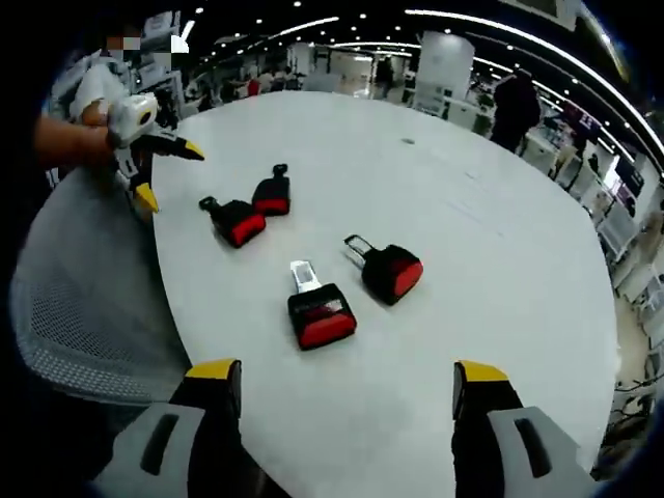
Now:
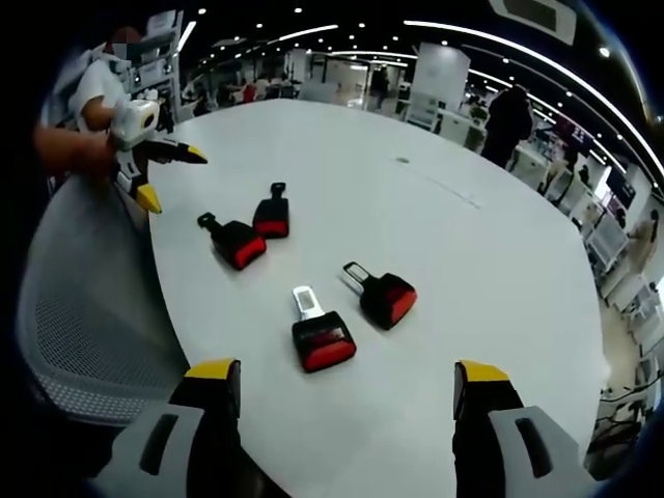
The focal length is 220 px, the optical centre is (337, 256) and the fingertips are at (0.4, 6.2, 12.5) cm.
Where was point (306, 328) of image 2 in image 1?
[302, 301]
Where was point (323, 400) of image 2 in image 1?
[320, 381]
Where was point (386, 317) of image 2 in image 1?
[390, 291]
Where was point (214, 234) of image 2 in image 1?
[214, 215]
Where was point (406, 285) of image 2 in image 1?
[411, 257]
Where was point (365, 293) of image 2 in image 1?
[367, 265]
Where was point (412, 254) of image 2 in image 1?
[417, 230]
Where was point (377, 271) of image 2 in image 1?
[380, 245]
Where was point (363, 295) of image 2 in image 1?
[365, 268]
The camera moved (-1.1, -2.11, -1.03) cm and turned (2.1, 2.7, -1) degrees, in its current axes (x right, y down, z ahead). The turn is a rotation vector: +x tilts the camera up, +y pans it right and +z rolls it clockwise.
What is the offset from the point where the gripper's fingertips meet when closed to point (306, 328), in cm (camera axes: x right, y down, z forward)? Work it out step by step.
Same point in image 1: (302, 301)
Lens distortion: too large to triangulate
Estimated depth ≈ 19.2 cm
Right of the camera ≈ -2.9 cm
Down from the camera ≈ 6.5 cm
From the fingertips = (right, down, depth) − fingertips = (-2.9, 6.5, 19.2) − (0.4, 6.2, 12.5) = (-3.3, 0.3, 6.7) cm
Would the fingertips close on that exact spot? no
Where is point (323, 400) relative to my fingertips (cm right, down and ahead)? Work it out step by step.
Same point in image 1: (320, 381)
Lens distortion: noticeable, but triangulation still works here
Corrected for the turn = (320, 381) rotated by (-2.1, -2.7, 1) degrees = (307, 392)
Shift in x = 307 − 323 = -16 px
Pixels from centre = 307 − 337 = -30 px
Depth = (focal length × move right − pixels from centre × move ahead) ÷ shift = (220 × (-1.1) − (-30) × (-1.03)) ÷ (-16) = (-242 − 30.9) ÷ (-16) = -272.9 ÷ (-16) = 17.1 cm
Right of the camera ≈ -1.3 cm
Down from the camera ≈ 13.3 cm
From the fingertips = (right, down, depth) − fingertips = (-1.3, 13.3, 17.1) − (0.4, 6.2, 12.5) = (-1.7, 7.1, 4.6) cm
Would the fingertips close on that exact spot? no
